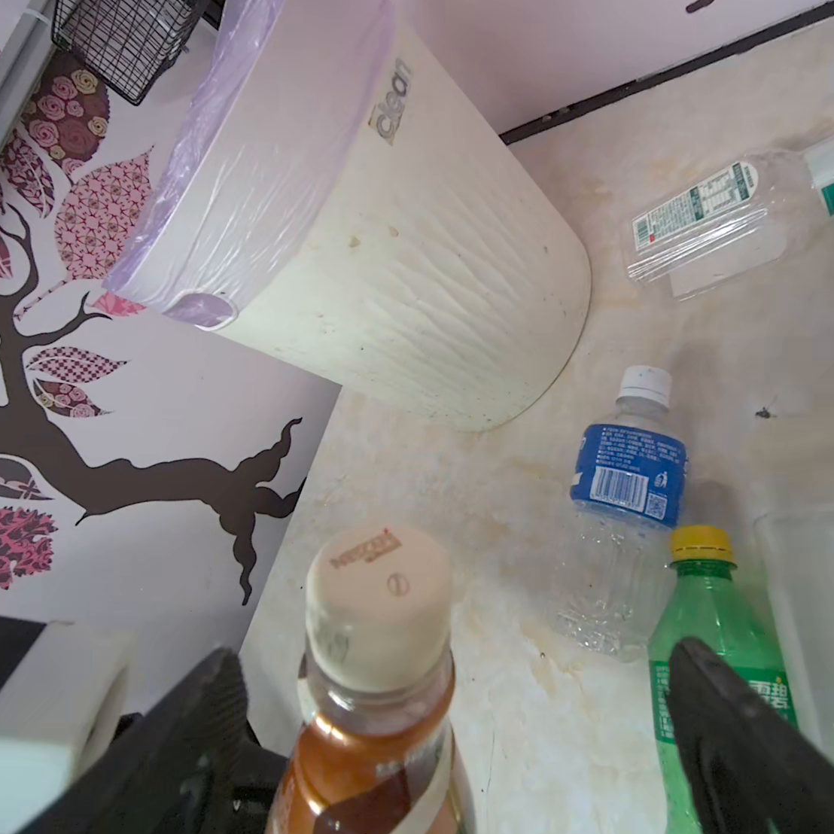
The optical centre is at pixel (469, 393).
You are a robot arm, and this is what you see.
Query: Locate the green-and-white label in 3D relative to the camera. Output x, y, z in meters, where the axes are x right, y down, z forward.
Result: (0.158, -0.104, 0.321)
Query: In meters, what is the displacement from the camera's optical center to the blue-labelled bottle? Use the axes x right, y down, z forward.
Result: (0.097, 0.055, 0.289)
